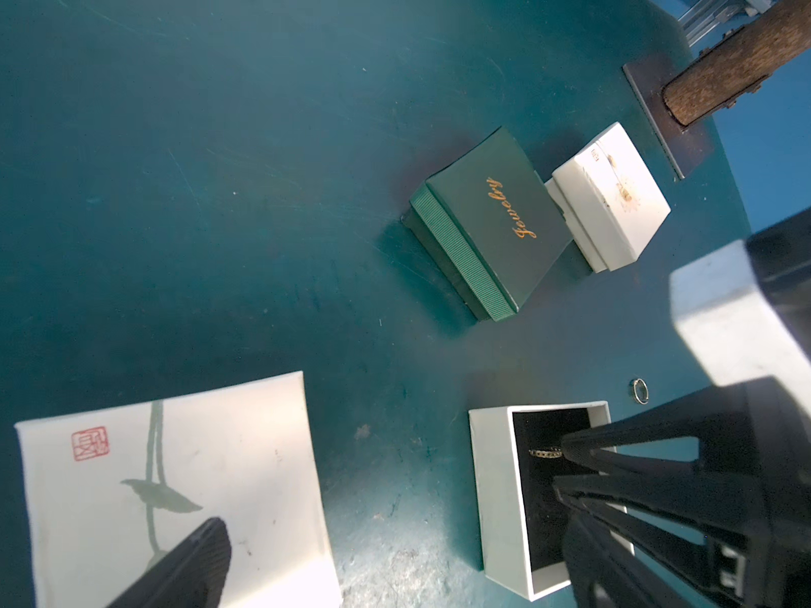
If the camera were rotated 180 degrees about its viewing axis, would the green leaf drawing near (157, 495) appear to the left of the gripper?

No

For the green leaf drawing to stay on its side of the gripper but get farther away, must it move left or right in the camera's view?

Left

